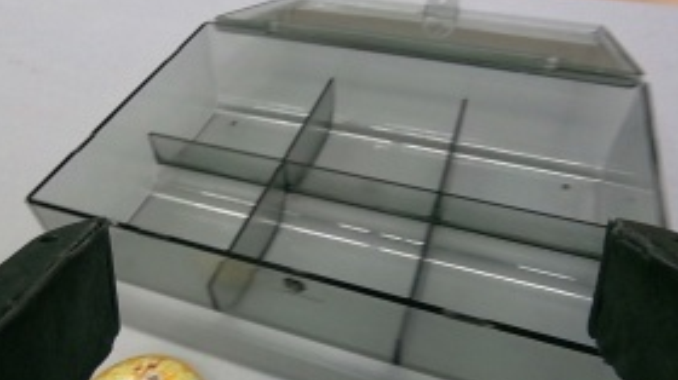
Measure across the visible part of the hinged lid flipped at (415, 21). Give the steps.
Real size ≈ 19.6 cm
Edge pixels: (275, 2), (620, 50)
Size in pixels = √((620 − 275)² + (50 − 2)²) = 348 px
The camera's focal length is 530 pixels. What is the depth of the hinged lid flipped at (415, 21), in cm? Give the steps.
Depth = focal length × real size / size in pixels = 530 × 19.6 / 348 = 29.9 cm
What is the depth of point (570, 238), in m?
0.182
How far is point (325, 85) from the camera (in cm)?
22.7
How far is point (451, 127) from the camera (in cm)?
23.1
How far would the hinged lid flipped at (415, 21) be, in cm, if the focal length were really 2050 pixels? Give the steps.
Depth = focal length × real size / size in pixels = 2050 × 19.6 / 348 = 115.5 cm
